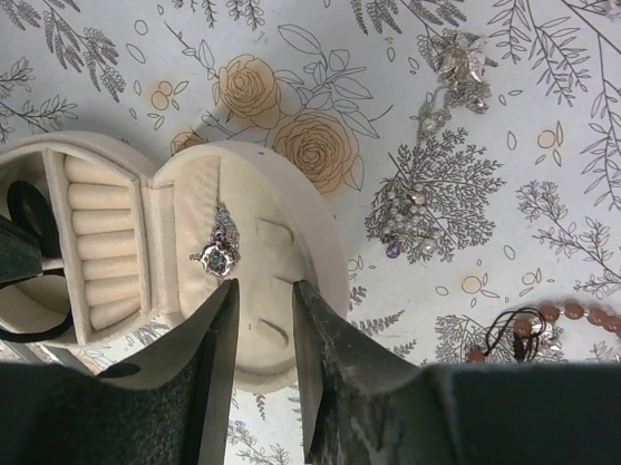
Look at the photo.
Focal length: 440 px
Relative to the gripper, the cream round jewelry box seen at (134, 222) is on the left.
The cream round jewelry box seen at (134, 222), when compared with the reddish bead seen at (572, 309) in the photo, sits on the left.
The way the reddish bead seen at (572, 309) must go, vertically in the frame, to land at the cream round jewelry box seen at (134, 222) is up.
